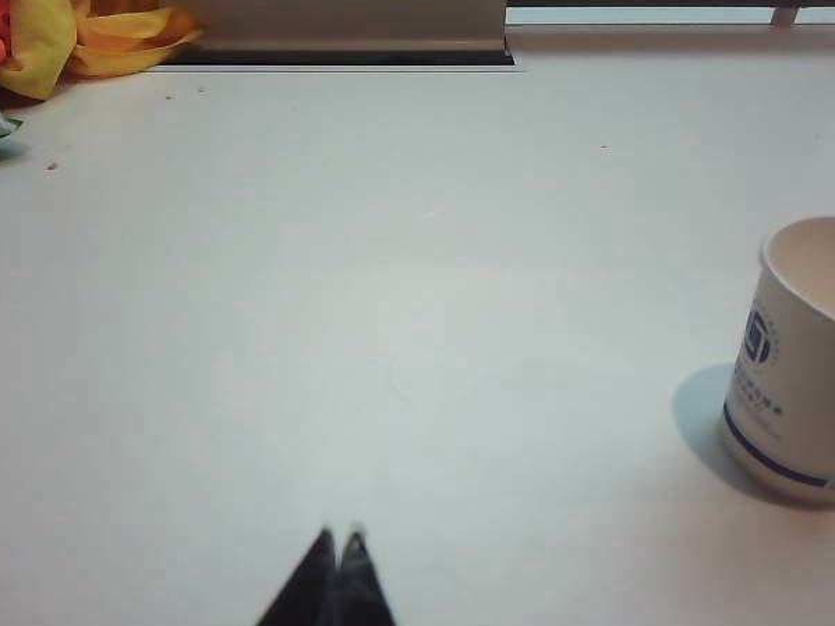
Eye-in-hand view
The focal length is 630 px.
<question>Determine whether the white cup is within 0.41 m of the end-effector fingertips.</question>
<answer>Yes</answer>
